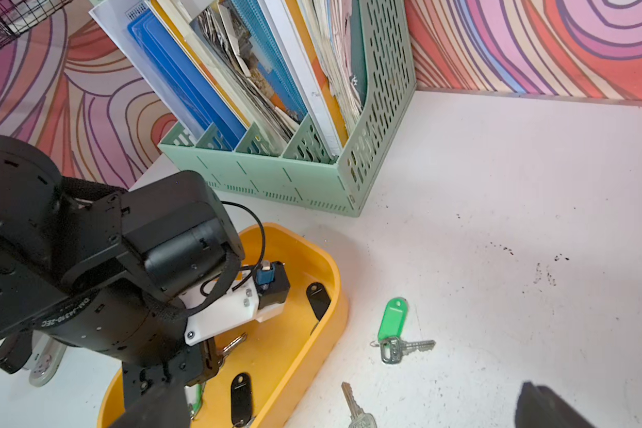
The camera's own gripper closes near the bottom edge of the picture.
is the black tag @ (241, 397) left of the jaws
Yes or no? Yes.
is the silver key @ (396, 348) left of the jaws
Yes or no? No.
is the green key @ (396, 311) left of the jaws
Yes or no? No.
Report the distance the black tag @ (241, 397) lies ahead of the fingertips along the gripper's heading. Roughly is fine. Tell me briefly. Estimated 7 inches.
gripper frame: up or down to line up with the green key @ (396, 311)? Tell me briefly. You'd move down.
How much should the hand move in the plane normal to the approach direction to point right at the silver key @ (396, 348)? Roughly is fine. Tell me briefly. Shift 1 inch to the right and 7 inches down.
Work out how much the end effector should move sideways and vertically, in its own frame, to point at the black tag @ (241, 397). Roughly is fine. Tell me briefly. Go 5 inches left and 9 inches down.
